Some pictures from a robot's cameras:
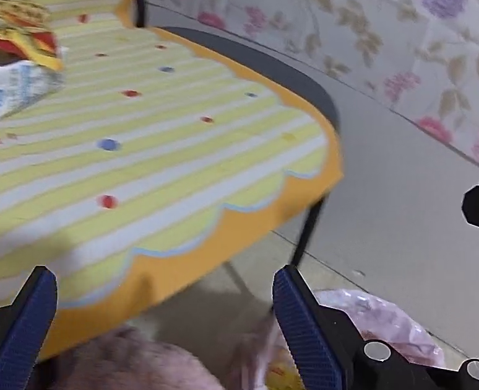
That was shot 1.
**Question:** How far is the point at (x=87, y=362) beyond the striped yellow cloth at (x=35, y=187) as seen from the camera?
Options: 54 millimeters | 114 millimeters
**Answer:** 54 millimeters

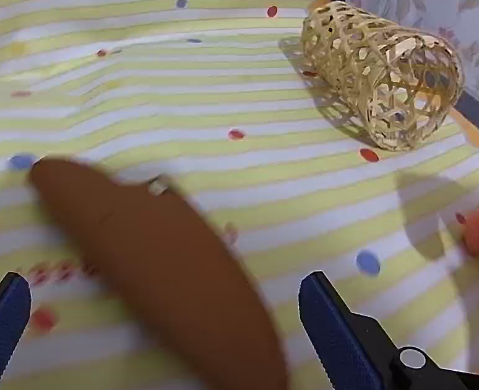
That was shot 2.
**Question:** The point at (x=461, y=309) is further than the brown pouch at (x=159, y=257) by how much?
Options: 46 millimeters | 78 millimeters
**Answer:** 46 millimeters

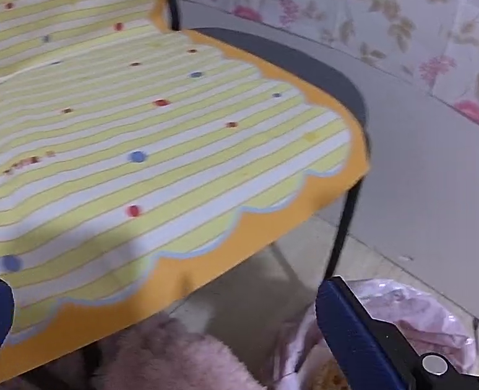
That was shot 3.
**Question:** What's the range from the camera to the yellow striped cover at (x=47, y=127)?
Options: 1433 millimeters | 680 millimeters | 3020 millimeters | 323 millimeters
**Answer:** 323 millimeters

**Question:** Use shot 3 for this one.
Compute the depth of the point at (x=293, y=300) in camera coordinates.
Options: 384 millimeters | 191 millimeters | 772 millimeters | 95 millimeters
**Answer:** 772 millimeters

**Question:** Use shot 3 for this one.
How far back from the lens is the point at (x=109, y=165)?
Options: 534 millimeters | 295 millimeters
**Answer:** 295 millimeters

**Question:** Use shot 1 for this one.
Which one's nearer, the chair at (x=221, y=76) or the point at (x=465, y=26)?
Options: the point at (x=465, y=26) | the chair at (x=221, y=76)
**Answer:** the chair at (x=221, y=76)

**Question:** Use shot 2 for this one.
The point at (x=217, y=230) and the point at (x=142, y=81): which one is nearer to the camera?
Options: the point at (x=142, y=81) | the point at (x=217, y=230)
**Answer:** the point at (x=217, y=230)

